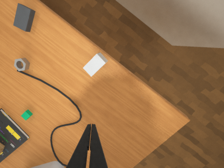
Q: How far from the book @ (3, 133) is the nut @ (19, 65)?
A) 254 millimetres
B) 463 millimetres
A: A
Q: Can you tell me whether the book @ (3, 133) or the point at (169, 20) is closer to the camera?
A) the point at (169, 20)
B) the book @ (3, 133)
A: B
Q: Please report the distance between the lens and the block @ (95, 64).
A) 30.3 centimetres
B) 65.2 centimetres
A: A
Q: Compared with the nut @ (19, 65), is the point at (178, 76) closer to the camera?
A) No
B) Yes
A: A
